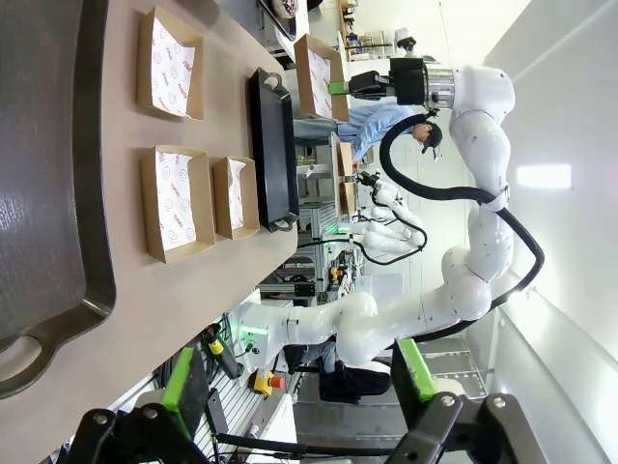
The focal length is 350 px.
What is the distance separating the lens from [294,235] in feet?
3.56

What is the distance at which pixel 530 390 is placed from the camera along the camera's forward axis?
2788mm

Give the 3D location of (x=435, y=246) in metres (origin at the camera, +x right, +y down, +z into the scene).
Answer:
(1.674, 0.121, 4.420)

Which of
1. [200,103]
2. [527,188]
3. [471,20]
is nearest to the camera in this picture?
[200,103]

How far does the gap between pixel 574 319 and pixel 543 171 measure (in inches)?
52.24

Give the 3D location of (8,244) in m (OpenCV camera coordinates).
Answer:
(-0.242, 0.006, 0.207)

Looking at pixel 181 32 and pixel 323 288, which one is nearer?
pixel 181 32

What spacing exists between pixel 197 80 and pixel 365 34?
4.42 m

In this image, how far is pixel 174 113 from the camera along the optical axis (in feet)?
1.43

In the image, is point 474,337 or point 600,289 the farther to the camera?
point 474,337

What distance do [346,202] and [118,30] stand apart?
2.34 metres

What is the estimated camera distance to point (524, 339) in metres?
3.06

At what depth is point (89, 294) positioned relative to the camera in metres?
0.30

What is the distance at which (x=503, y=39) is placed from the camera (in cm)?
288.8

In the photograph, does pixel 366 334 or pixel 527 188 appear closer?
pixel 366 334

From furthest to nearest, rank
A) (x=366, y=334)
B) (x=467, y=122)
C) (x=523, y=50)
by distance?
(x=523, y=50) → (x=366, y=334) → (x=467, y=122)

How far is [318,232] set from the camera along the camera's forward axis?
255.4cm

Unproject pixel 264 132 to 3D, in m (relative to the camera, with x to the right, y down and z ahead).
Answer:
(-0.109, -0.256, 0.832)

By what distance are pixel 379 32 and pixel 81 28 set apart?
4628mm

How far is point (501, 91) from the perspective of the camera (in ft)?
1.76

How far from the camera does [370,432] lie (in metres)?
3.47

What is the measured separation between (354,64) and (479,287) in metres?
3.84

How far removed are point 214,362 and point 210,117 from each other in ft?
1.91
